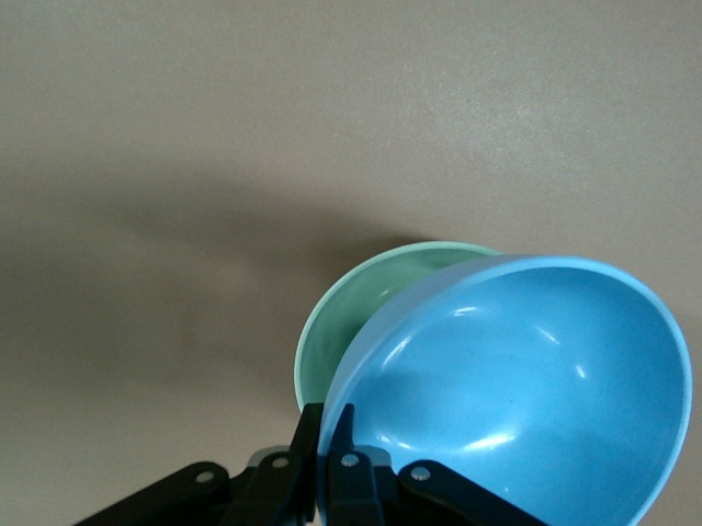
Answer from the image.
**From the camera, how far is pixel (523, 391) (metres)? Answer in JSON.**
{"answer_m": 0.175}

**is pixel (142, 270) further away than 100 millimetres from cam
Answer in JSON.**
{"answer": true}

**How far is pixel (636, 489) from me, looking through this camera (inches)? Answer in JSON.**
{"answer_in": 6.1}

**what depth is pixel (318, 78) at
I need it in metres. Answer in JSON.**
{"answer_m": 0.217}

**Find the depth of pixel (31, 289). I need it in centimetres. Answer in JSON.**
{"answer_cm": 25.5}

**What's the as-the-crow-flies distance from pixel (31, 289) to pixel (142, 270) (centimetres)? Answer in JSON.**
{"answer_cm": 7.2}

